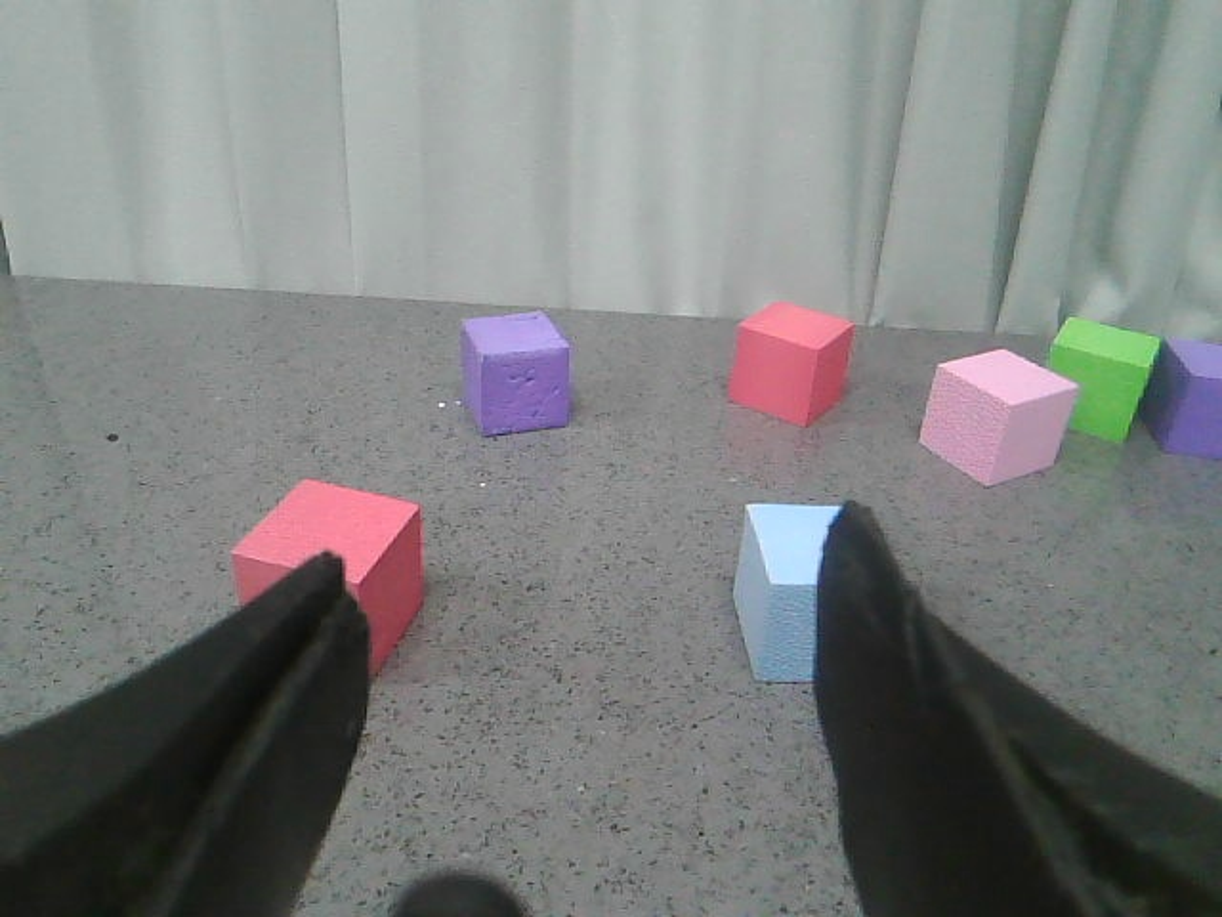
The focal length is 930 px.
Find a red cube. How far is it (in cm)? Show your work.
Position in the image: (791, 354)
Edges: (774, 415), (806, 307)
Size in pixels = sqrt((806 - 774)^2 + (415 - 307)^2) = 113 px
True size: about 8.1 cm
Depth = focal length * true size / size in pixels = 930 * 8.1 / 113 = 66.7 cm
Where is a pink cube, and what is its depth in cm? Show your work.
Position in the image: (371, 530)
Edges: (264, 517), (421, 604)
Size in pixels = sqrt((421 - 264)^2 + (604 - 517)^2) = 179 px
True size: about 8.7 cm
Depth = focal length * true size / size in pixels = 930 * 8.7 / 179 = 45.2 cm
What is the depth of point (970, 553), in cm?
53.4
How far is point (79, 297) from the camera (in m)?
0.775
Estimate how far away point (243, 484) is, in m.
0.554
